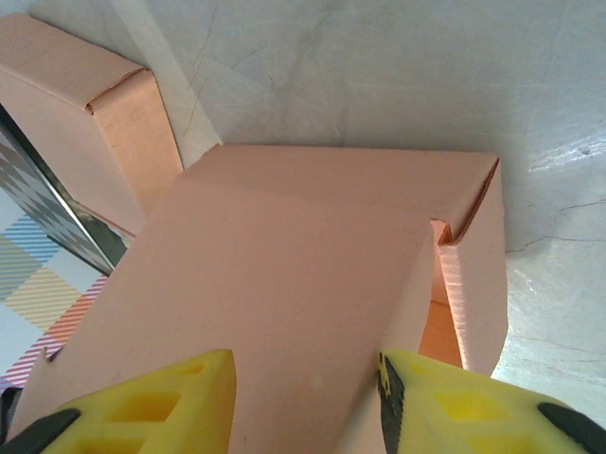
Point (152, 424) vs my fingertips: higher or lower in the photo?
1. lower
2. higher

1

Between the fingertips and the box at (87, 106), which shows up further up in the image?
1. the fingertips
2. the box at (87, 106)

2

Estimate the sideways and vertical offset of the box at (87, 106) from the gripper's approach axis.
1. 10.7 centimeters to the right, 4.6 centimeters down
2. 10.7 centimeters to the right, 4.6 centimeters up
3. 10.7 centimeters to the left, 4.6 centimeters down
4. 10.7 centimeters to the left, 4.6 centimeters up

4

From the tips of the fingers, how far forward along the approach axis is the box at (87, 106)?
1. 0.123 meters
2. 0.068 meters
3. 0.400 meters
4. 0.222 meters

1

